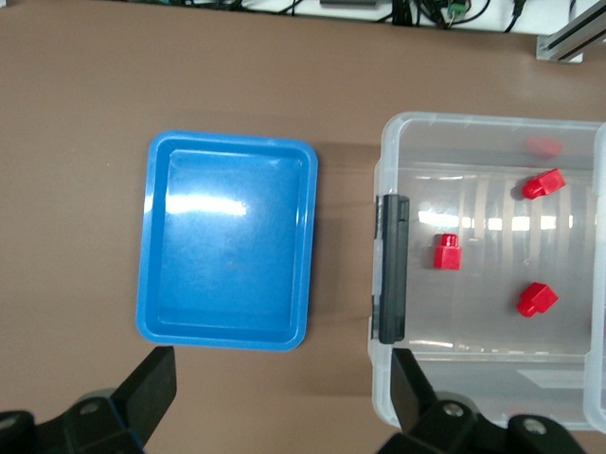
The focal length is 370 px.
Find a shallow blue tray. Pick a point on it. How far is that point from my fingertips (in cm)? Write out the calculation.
Where the fingertips would meet: at (282, 369), depth ≈ 16.4 cm
Shallow blue tray: at (230, 199), depth ≈ 59.7 cm
Ahead = object depth − fingertip depth = 59.7 − 16.4 = 43.3 cm
Right of the fingertips ≈ -11.2 cm
Down from the fingertips ≈ -11.4 cm
Straight-line distance = √(ahead² + right² + down²) = √(43.3² + (-11.2)² + (-11.4)²) = 46.2 cm
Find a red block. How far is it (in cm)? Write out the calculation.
Pixel: (537, 298)
Edge pixels: (522, 314), (549, 287)
Size in the image = √((549 − 522)² + (314 − 287)²) = 38 px
Actual size ≈ 6.0 cm
Distance from the camera = focal length × actual size / size in the image = 370 × 6.0 / 38 = 58.4 cm
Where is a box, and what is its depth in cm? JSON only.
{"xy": [461, 167], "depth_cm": 61.1}
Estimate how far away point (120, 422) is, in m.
0.103
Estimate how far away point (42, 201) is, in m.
0.584
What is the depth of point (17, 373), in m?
0.581
